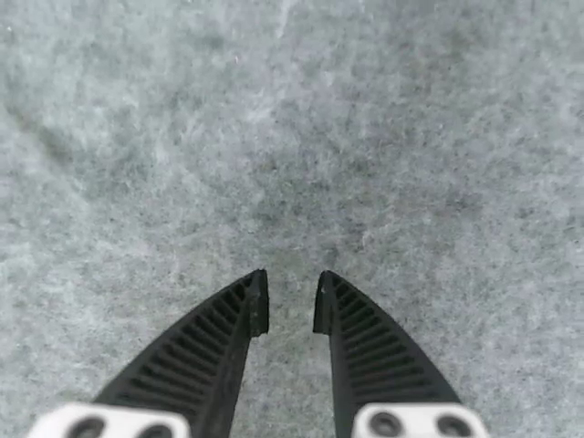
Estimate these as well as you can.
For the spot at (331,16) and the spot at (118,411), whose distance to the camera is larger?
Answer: the spot at (331,16)
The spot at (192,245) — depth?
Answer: 13.7 centimeters
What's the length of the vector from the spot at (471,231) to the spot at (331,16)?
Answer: 8.6 centimeters
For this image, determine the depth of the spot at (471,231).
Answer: 14.4 centimeters
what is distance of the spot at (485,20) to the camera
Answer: 13.7 centimeters
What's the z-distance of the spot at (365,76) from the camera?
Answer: 13.6 centimeters
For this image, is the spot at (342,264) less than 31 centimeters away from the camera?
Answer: yes
